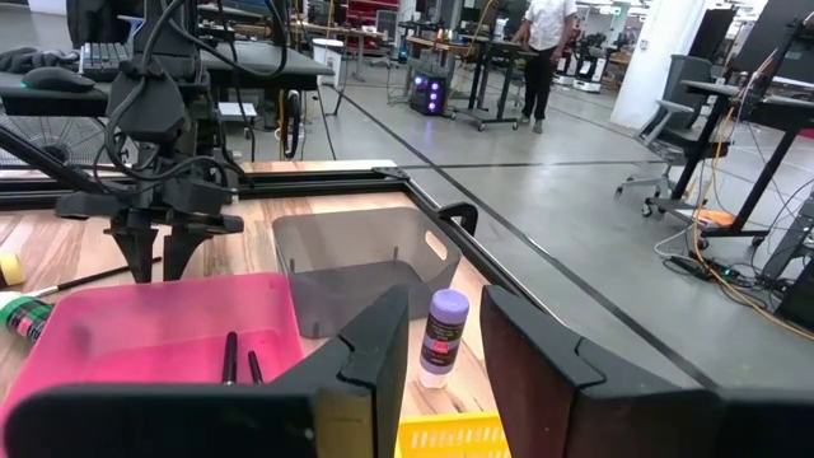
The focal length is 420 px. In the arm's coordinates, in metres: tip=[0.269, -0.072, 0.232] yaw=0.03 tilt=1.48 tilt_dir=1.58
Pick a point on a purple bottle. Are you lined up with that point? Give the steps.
Purple bottle: at (450, 303)
Going straight down, the gripper lands: below the image
Offset right in the image ≈ 0.046 m
Offset up in the image ≈ 0.205 m
Image right, in the arm's axes = (cos(yaw), sin(yaw)) = (cos(0.03), sin(0.03)) = (1.000, 0.030)
Image up, in the arm's axes = (-sin(yaw), cos(yaw)) = (-0.030, 1.000)
Move = offset right * image right + offset up * image up = 0.046 * (1.000, 0.030) + 0.205 * (-0.030, 1.000) = (0.040, 0.206) m
New position = tip + move = (0.269, -0.072) + (0.040, 0.206) = (0.309, 0.134) m
Distance to move = sqrt(0.040^2 + 0.206^2) = 0.210 m
Lined up (within 0.02 m)? 0.210 >= 0.02, so no
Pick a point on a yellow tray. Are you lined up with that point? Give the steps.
Yellow tray: at (464, 434)
Going straight down, the gripper lands: below the image
Offset right in the image ≈ 0.060 m
Offset up in the image ≈ 0.120 m
Image right, in the arm's axes = (cos(yaw), sin(yaw)) = (cos(0.03), sin(0.03)) = (1.000, 0.030)
Image up, in the arm's axes = (-sin(yaw), cos(yaw)) = (-0.030, 1.000)
Move = offset right * image right + offset up * image up = 0.060 * (1.000, 0.030) + 0.120 * (-0.030, 1.000) = (0.056, 0.122) m
New position = tip + move = (0.269, -0.072) + (0.056, 0.122) = (0.325, 0.050) m
Distance to move = sqrt(0.056^2 + 0.122^2) = 0.134 m
Lined up (within 0.02 m)? 0.134 >= 0.02, so no
